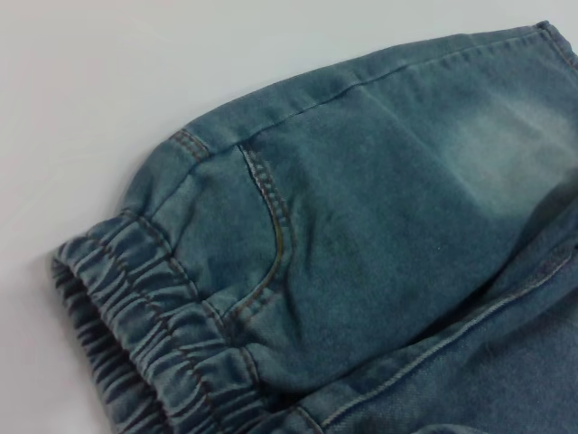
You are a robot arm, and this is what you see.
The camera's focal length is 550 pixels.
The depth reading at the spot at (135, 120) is 32.7 centimetres.
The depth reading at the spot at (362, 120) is 39.1 centimetres.
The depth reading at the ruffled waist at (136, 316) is 26.3 centimetres.
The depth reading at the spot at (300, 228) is 32.5 centimetres.
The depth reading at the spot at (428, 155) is 39.7 centimetres.
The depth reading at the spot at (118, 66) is 34.0 centimetres.
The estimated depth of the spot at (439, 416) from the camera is 28.8 centimetres.
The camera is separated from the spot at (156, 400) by 25.0 centimetres.
